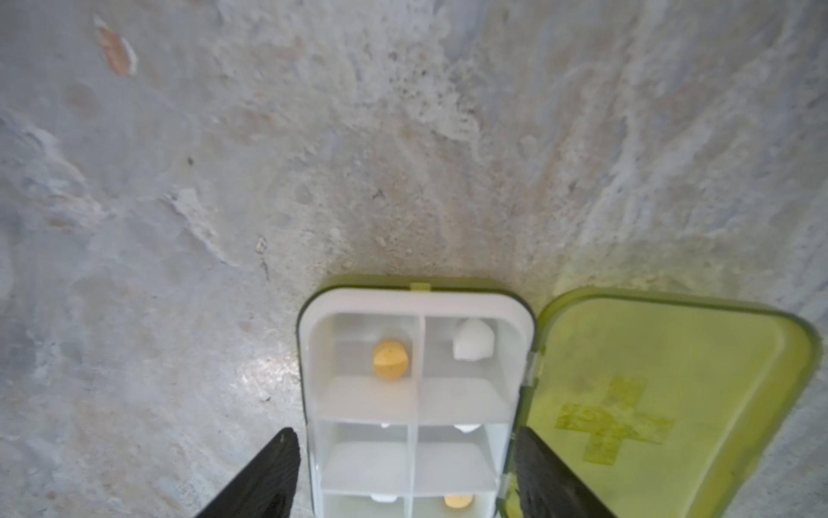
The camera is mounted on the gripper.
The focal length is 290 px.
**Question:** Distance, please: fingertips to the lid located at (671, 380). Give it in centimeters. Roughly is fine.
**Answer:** 10

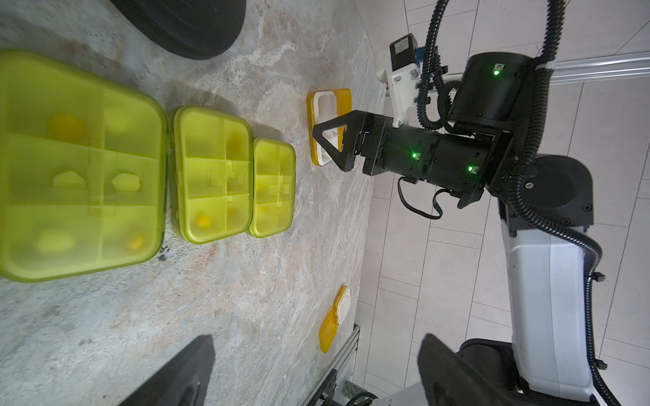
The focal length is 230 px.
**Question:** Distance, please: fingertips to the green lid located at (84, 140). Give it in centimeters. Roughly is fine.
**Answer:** 14

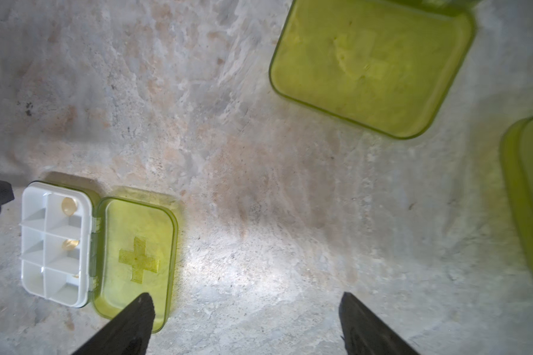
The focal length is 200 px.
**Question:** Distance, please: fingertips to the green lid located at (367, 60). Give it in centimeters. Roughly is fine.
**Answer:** 15

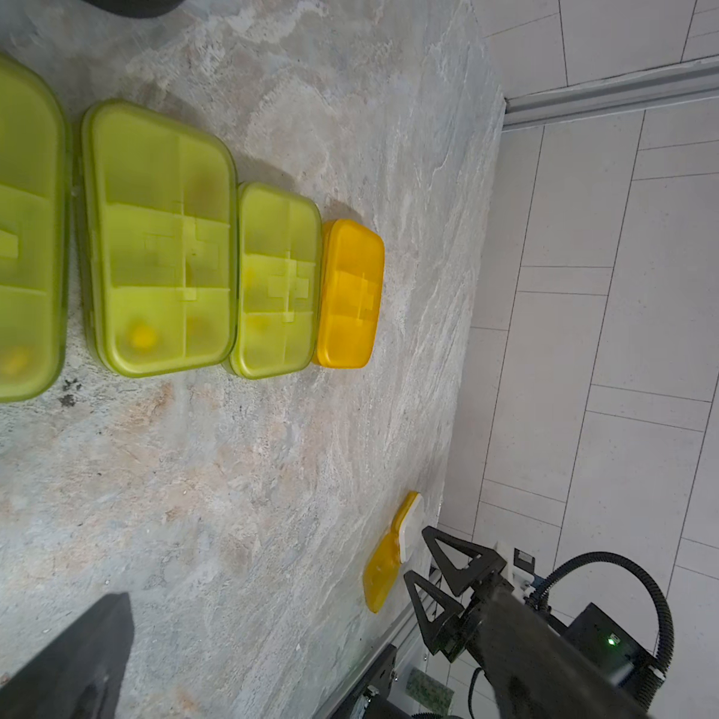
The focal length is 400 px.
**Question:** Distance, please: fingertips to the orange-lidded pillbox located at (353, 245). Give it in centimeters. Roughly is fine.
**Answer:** 22

